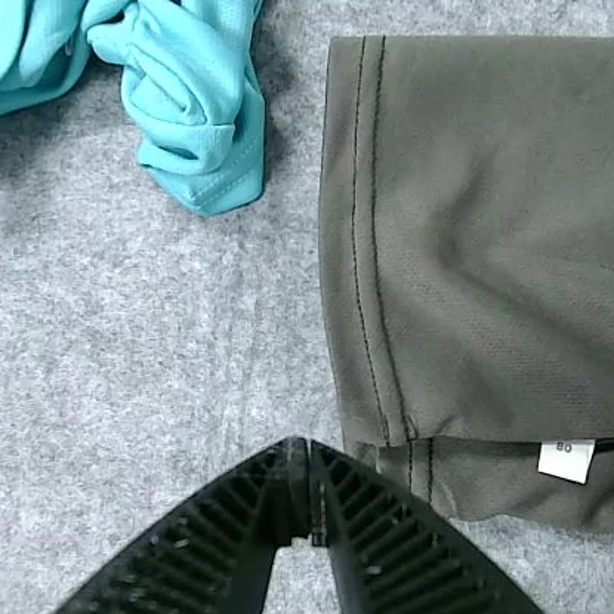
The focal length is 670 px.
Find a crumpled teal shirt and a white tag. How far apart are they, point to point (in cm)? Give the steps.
Crumpled teal shirt: pixel (181, 101), depth ≈ 19.9 cm
White tag: pixel (565, 460), depth ≈ 21.2 cm
Offset across the image ≈ 16.0 cm
Depth offset = 21.2 − 19.9 = 1.3 cm
Total distance = √(offset across the image² + depth offset²) = √(16.0² + 1.3²) = 16.1 cm
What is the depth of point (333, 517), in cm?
10.8
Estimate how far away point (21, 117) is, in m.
0.256
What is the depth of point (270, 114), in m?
0.241
